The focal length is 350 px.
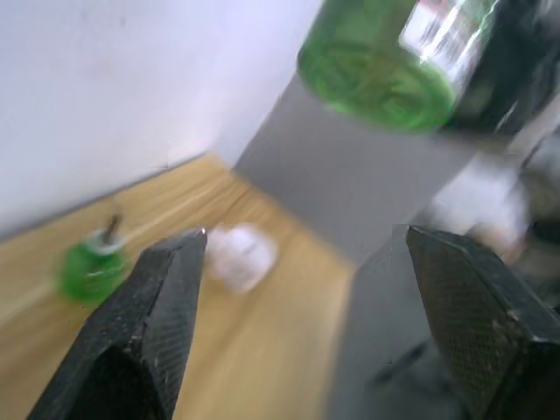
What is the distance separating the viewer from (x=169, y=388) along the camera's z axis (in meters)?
0.066

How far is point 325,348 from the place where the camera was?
34.5cm

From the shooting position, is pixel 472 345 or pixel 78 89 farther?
pixel 78 89

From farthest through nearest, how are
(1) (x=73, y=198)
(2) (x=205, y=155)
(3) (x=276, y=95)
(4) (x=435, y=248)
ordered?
1. (3) (x=276, y=95)
2. (2) (x=205, y=155)
3. (1) (x=73, y=198)
4. (4) (x=435, y=248)

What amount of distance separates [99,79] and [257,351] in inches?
9.67

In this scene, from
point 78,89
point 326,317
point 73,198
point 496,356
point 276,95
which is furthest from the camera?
point 276,95

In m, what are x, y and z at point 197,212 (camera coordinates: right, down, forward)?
(-0.093, 0.007, 0.397)

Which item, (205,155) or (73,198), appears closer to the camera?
(73,198)

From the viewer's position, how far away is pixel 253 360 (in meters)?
0.293

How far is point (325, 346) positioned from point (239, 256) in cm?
12.6

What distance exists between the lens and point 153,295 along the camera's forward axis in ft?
0.210

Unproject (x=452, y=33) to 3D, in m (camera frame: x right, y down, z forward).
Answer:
(0.051, -0.050, 0.100)

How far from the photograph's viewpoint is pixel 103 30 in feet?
0.688

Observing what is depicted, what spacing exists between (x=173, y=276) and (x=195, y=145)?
41.7 cm

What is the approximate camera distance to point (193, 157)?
486 millimetres

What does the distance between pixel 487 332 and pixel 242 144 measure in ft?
2.174

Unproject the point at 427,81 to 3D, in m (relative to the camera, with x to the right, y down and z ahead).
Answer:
(0.044, -0.037, 0.102)

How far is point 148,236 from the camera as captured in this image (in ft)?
1.084

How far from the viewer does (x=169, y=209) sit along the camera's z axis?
14.78 inches

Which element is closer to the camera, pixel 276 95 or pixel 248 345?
pixel 248 345

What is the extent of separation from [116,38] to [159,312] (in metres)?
0.220

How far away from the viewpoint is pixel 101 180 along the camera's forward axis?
0.309 m

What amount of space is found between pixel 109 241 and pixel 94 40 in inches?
5.12
